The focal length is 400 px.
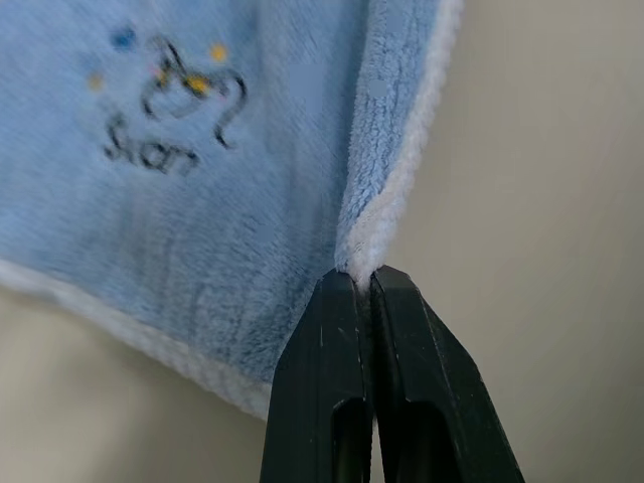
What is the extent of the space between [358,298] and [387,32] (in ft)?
0.238

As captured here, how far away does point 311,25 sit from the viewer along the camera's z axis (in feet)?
0.383

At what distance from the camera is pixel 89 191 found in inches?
4.93

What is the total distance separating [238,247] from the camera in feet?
0.347

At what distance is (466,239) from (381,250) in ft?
0.099

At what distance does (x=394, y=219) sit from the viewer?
0.308 feet

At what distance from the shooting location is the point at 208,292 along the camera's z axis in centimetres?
10.2

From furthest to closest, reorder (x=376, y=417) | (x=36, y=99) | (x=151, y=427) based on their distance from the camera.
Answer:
(x=36, y=99) → (x=151, y=427) → (x=376, y=417)

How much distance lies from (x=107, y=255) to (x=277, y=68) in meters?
0.075

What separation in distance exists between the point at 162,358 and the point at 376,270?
0.062m

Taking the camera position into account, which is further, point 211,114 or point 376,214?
point 211,114

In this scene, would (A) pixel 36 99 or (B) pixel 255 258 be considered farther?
(A) pixel 36 99

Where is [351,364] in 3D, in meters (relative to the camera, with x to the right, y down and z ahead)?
(0.005, 0.019, 0.063)

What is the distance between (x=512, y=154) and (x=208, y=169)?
0.291 feet

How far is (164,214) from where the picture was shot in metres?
0.116

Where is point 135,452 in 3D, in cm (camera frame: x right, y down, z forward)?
(-4.8, 5.4, 10.1)

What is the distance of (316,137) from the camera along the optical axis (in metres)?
0.111

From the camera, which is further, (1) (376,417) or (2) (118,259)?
(2) (118,259)

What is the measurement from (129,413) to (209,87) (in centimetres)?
10.0

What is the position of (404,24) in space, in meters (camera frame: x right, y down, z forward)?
(0.022, -0.059, 0.106)

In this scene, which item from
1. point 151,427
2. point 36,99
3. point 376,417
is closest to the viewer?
point 376,417

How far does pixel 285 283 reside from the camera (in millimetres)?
98

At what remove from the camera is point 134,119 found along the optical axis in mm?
131
